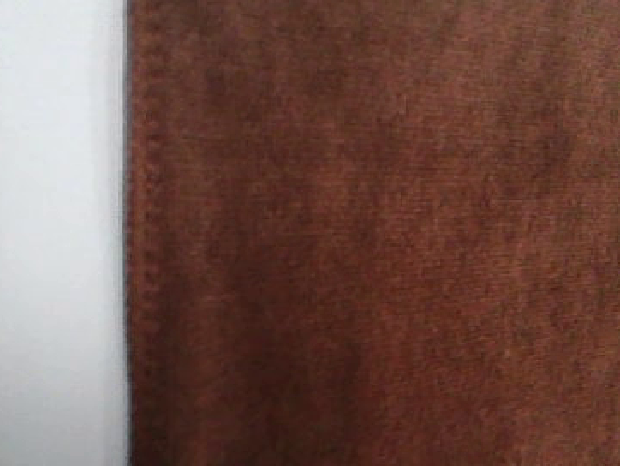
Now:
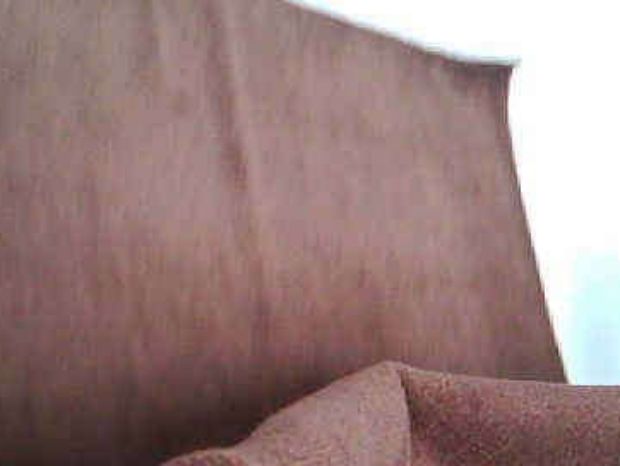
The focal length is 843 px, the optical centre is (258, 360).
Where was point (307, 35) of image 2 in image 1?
out of view
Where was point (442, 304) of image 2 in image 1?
out of view
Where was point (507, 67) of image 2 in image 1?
out of view
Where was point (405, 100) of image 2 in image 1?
out of view
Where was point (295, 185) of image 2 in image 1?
out of view
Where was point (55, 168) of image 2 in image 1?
out of view
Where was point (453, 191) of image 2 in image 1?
out of view
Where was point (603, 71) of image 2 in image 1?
out of view
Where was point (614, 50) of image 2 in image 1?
out of view
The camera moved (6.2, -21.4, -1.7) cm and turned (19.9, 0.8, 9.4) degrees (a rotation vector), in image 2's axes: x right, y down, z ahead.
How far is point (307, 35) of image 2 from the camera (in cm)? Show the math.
In image 1: out of view, so can't triangulate
Depth by eye: about 35.1 cm
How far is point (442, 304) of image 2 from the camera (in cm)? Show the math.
In image 1: out of view, so can't triangulate
Depth by eye: about 36.1 cm
